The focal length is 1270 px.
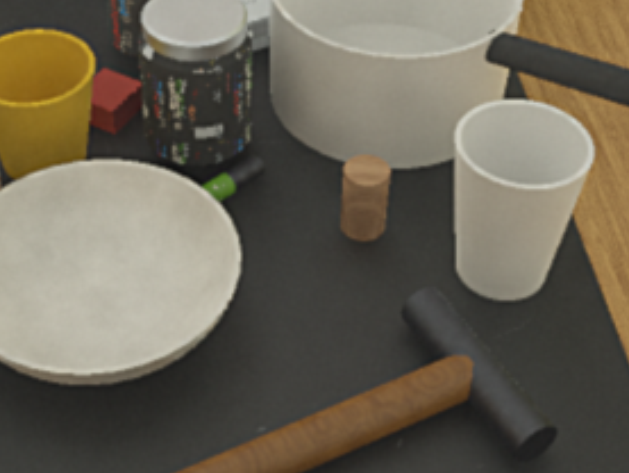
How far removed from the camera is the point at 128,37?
0.923 metres

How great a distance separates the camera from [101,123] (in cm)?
87.5

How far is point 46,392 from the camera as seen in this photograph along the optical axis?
28.18 inches

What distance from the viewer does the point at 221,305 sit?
0.708 m

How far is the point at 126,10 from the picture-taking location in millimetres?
905

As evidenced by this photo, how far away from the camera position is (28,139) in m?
0.797

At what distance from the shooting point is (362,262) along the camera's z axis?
2.617ft

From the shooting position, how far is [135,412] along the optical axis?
2.326 ft

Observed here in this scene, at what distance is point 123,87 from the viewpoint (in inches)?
34.58
